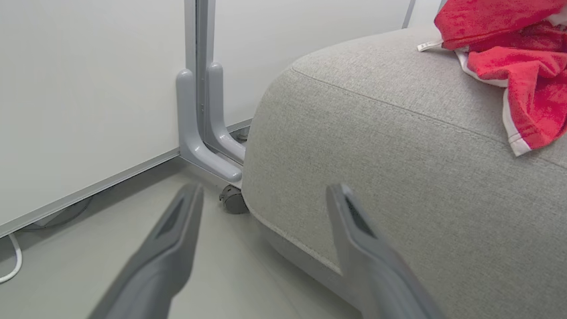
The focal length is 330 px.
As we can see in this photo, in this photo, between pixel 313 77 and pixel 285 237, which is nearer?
pixel 313 77

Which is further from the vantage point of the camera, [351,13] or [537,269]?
[351,13]

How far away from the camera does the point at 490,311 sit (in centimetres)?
30.2

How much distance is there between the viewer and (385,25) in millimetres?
1277

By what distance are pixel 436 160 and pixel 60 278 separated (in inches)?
21.61

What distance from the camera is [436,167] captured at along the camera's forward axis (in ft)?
0.993

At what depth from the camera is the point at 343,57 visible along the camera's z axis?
40.7 cm

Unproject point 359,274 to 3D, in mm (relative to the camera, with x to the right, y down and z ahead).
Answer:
(17, 25, 72)

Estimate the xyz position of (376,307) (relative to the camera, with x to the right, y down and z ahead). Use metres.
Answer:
(0.018, 0.028, 0.062)

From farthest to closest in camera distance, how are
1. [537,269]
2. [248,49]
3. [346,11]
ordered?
1. [346,11]
2. [248,49]
3. [537,269]

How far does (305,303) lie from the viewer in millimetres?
509

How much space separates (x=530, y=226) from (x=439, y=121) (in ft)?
0.377

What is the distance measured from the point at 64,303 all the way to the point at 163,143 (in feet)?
1.063

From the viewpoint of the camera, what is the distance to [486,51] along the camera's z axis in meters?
0.344

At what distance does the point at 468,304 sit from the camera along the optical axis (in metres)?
0.314

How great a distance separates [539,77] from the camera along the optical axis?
302 mm

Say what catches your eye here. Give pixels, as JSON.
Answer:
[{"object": "castor", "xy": [233, 200]}]

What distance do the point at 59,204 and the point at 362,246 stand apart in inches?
23.37
